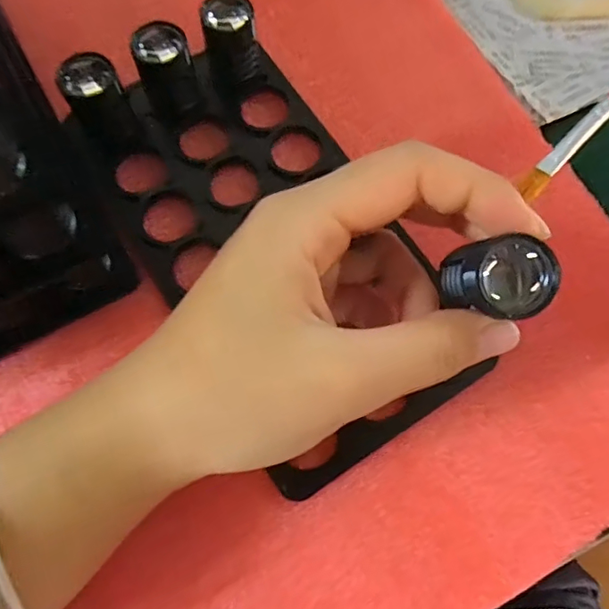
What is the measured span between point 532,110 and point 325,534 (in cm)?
21.5

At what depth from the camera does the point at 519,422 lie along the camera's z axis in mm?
197

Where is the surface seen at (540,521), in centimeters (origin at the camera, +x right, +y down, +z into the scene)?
(8.7, 8.0, 18.4)

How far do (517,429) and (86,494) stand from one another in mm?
155

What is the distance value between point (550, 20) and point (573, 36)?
1.5cm

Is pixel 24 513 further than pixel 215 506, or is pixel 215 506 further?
pixel 215 506

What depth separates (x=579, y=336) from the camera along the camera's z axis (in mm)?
210

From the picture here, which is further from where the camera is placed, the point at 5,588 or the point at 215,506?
the point at 215,506

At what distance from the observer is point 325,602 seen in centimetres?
17.3

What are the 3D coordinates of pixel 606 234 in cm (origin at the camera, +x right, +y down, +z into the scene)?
(13.4, -3.1, 22.1)

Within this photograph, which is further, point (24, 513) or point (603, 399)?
point (603, 399)

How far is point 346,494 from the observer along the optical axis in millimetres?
185

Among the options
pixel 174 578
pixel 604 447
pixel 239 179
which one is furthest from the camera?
pixel 239 179

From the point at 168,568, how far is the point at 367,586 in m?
0.069

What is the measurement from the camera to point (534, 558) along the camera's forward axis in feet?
0.589

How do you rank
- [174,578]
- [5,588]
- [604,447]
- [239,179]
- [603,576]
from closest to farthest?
[5,588] < [174,578] < [604,447] < [239,179] < [603,576]

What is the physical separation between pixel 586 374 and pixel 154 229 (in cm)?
19.0

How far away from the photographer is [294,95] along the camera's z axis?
0.237 meters

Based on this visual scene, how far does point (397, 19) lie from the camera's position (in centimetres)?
25.6

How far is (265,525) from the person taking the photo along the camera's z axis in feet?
0.588

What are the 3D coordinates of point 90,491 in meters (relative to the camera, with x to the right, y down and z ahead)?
(-0.056, 0.049, 0.132)

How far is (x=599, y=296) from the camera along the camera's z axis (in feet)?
0.705

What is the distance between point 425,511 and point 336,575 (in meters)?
0.039
